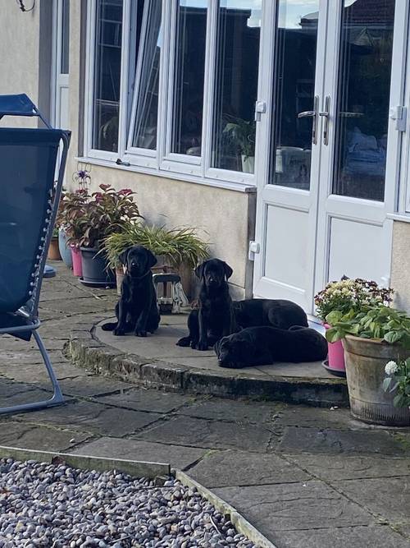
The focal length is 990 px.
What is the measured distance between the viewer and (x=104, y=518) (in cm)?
346

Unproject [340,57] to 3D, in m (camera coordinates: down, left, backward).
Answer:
(-1.25, -0.78, -5.70)

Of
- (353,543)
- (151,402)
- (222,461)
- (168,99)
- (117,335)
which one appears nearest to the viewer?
(353,543)

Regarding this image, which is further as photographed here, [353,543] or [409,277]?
[409,277]

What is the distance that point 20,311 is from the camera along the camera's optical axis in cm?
498

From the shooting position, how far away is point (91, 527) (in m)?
3.36

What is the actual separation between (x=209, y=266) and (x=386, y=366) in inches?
55.9

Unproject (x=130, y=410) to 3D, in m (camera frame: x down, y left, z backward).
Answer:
(0.65, 0.36, -4.73)

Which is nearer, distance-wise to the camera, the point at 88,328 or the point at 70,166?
the point at 88,328

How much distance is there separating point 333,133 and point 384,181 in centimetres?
56

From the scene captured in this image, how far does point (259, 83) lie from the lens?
6504 mm

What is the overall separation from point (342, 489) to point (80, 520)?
3.26 feet

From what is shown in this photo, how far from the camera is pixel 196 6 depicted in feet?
23.8

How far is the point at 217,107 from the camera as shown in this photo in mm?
7043

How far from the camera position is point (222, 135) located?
703cm

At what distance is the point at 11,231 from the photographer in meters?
4.66

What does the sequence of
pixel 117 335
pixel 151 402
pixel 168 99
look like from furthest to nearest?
pixel 168 99 → pixel 117 335 → pixel 151 402

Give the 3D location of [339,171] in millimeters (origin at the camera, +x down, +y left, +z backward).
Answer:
(-600, -789, -5773)

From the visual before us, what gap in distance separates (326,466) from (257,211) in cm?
281

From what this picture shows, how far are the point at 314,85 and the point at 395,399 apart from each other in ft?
7.95

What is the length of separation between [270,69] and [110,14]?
2.81 meters

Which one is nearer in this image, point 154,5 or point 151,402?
point 151,402

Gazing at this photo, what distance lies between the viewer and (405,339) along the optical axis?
436cm
